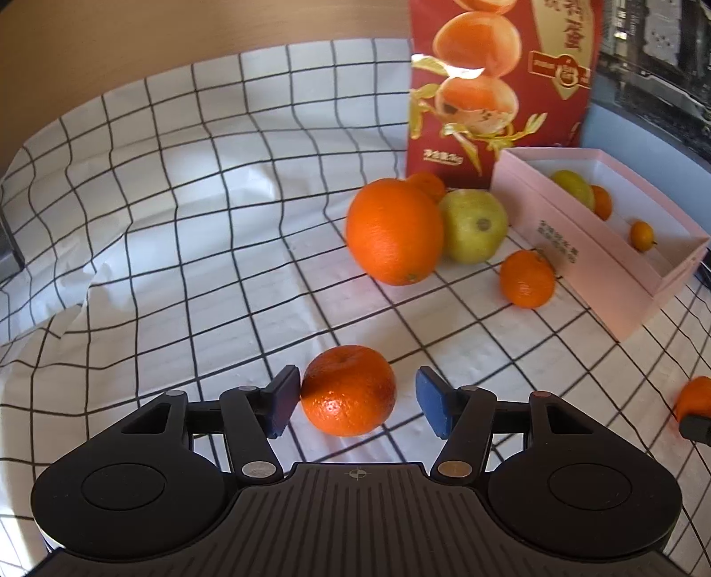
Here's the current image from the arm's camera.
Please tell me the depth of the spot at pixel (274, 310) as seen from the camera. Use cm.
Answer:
23.3 centimeters
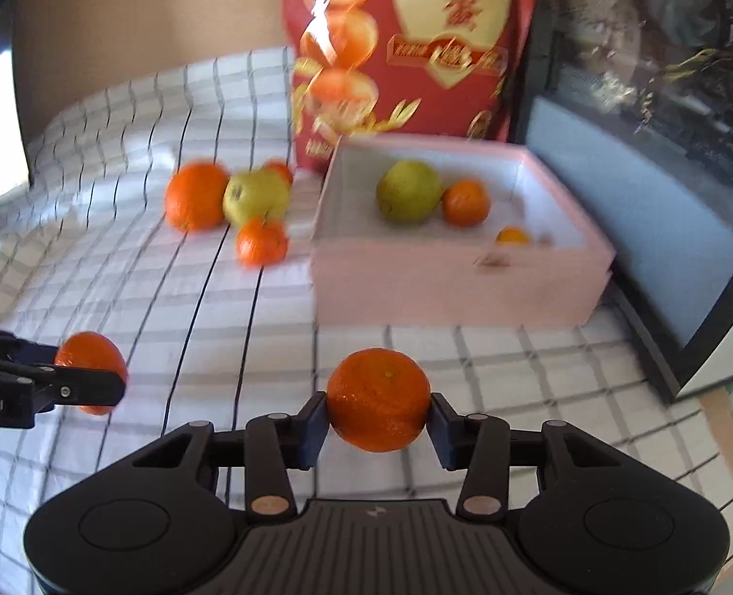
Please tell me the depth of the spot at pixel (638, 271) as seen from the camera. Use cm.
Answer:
20.9 centimeters
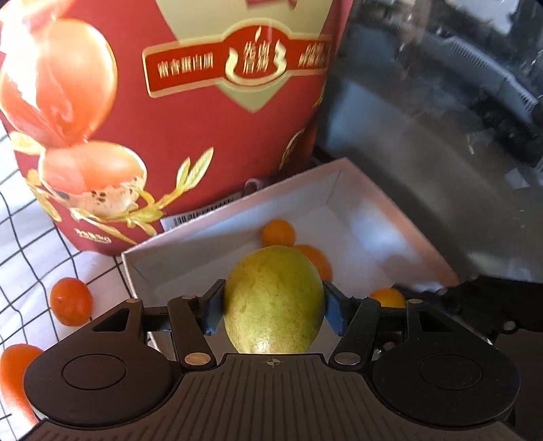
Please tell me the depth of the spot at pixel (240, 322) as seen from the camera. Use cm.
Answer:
11.1 centimeters
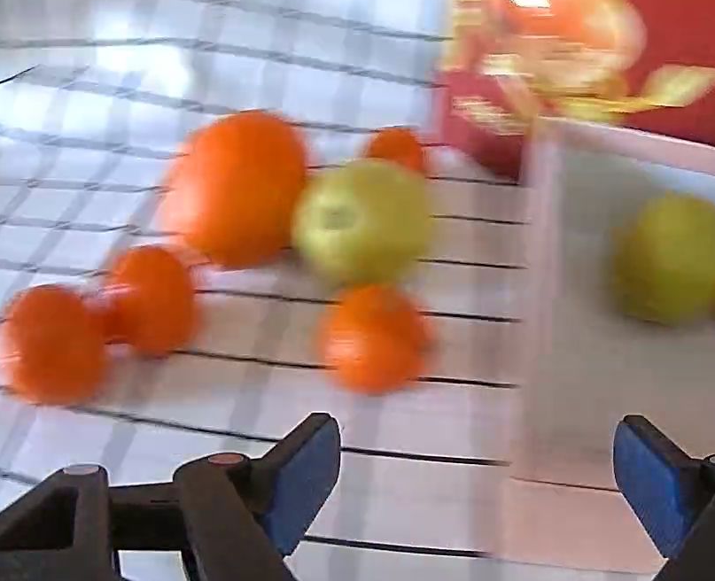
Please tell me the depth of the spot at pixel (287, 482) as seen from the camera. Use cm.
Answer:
10.0 centimeters
